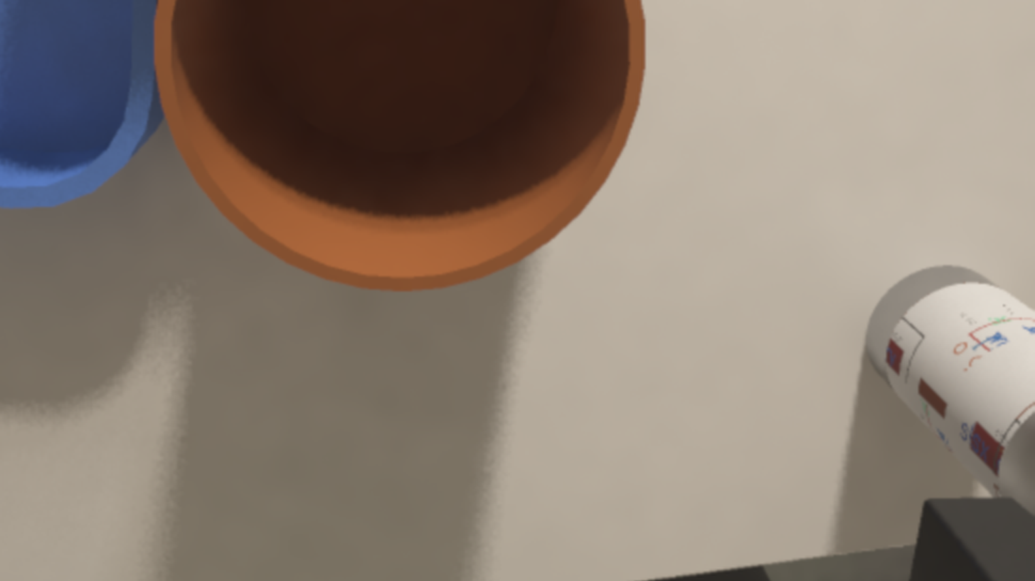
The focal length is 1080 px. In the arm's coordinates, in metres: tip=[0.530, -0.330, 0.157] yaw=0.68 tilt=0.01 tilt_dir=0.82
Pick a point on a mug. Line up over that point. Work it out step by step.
Mug: pixel (403, 42)
Going straight down, the gripper lands at: (405, 99)
Error right in the picture ≈ -0.001 m
Error up in the picture ≈ 0.016 m
Picture right, in the arm's axes = (cos(yaw), sin(yaw)) = (cos(0.68), sin(0.68)) = (0.778, 0.629)
Picture up, in the arm's axes = (-sin(yaw), cos(yaw)) = (-0.629, 0.778)
Move = error right · picture right + error up · picture up = -0.001 · (0.778, 0.629) + 0.016 · (-0.629, 0.778) = (-0.011, 0.012) m
Target = tip + move = (0.530, -0.330) + (-0.011, 0.012) = (0.519, -0.318) m
Distance to move = √((-0.011)² + 0.012²) = 0.016 m
Lined up already (within 0.02 m)? 0.016 < 0.02, so yes
